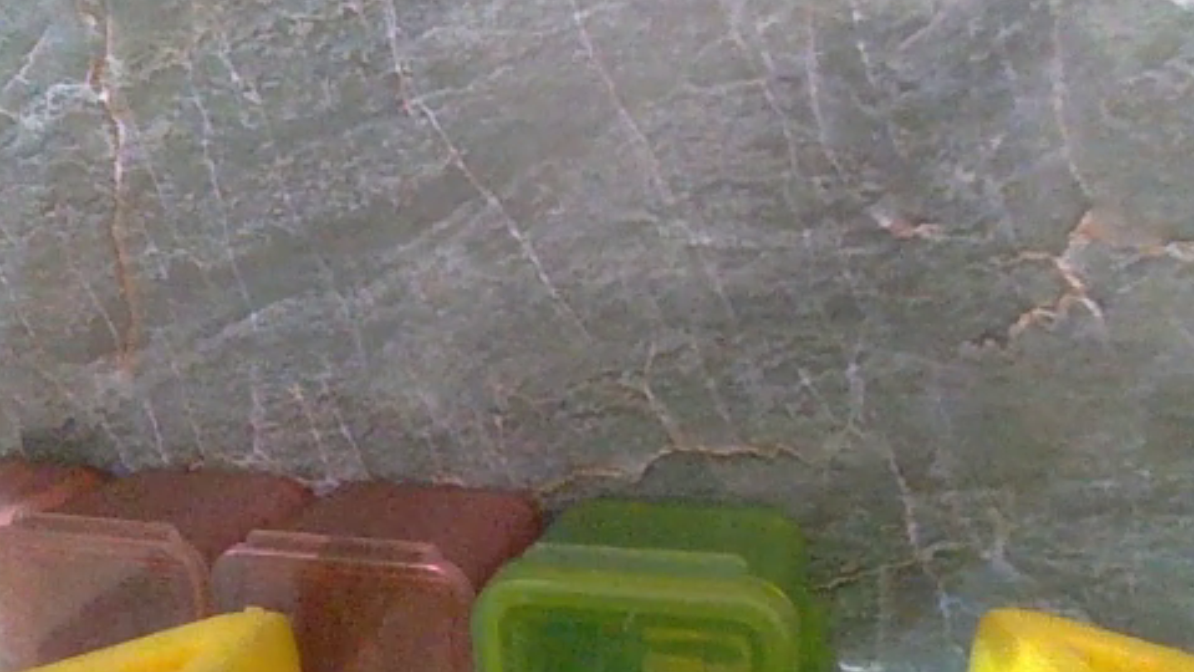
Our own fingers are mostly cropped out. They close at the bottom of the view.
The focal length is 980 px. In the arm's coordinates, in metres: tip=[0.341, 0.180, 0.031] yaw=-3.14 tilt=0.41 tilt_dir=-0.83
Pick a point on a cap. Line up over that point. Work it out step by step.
Cap: at (652, 645)
Going straight down, the gripper lands at: (635, 656)
Offset right in the image ≈ 0.004 m
Offset up in the image ≈ 0.006 m
Image right, in the arm's axes = (cos(yaw), sin(yaw)) = (cos(-3.14), sin(-3.14)) = (-1.000, -0.002)
Image up, in the arm's axes = (-sin(yaw), cos(yaw)) = (0.002, -1.000)
Move = offset right × image right + offset up × image up = 0.004 × (-1.000, -0.002) + 0.006 × (0.002, -1.000) = (-0.004, -0.006) m
Goal = tip + move = (0.341, 0.180) + (-0.004, -0.006) = (0.337, 0.174) m
Distance to move = √((-0.004)² + (-0.006)²) = 0.007 m
Lined up already (within 0.02 m)? 0.007 < 0.02, so yes
